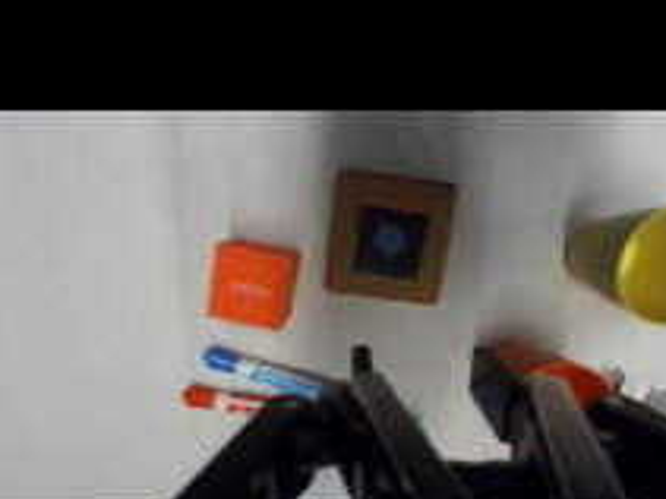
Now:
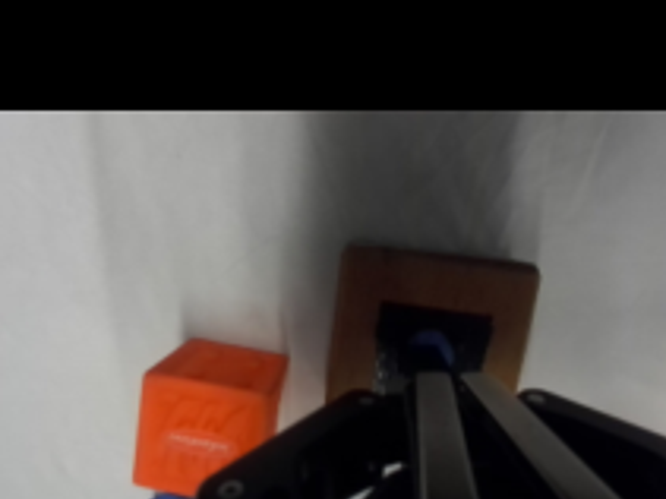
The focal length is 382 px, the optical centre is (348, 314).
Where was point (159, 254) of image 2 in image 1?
[217, 179]
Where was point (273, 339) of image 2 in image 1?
[291, 240]
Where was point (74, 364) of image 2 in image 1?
[157, 255]
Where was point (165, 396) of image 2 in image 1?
[228, 258]
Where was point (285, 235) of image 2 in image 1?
[300, 168]
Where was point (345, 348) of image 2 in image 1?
[338, 235]
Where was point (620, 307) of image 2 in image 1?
[520, 222]
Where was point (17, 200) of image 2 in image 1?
[126, 141]
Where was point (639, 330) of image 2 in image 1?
[533, 237]
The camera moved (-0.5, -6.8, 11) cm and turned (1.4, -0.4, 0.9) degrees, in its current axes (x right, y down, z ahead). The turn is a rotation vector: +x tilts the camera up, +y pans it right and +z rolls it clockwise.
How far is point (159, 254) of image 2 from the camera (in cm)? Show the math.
Match in image 1: (217, 179)
Lens distortion: small
Without the rotation = (217, 179) rotated by (-1.4, 0.4, -0.9) degrees = (219, 192)
Disparity in y = 192 - 254 = -62 px
Pixels from centre = 192 - 314 = -122 px
Depth = (focal length * move down - pixels from centre * move ahead) / disparity = (382 * (-6.8) - (-122) * 11) / (-62) = (-2597.6 - (-1342)) / (-62) = -1255.6 / (-62) = 20.3 cm
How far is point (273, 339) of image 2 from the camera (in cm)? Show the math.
Match in image 1: (291, 240)
Lens distortion: small
Without the rotation = (291, 240) rotated by (-1.4, 0.4, -0.9) degrees = (293, 251)
Disparity in y = 251 - 339 = -88 px
Pixels from centre = 251 - 314 = -63 px
Depth = (focal length * move down - pixels from centre * move ahead) / disparity = (382 * (-6.8) - (-63) * 11) / (-88) = (-2597.6 - (-693)) / (-88) = -1904.6 / (-88) = 21.6 cm
